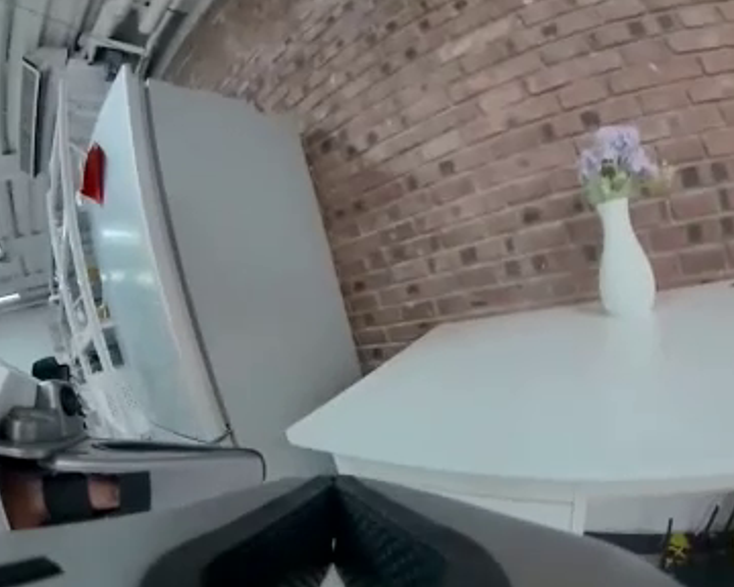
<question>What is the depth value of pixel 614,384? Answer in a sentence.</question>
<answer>The distance between the lens and pixel 614,384 is 28.8cm.</answer>
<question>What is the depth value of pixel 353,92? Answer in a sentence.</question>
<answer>The distance between the lens and pixel 353,92 is 89.8cm.</answer>
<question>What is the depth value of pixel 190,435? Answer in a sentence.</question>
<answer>The distance between the lens and pixel 190,435 is 57.6cm.</answer>
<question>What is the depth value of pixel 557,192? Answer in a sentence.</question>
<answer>The distance between the lens and pixel 557,192 is 66.2cm.</answer>
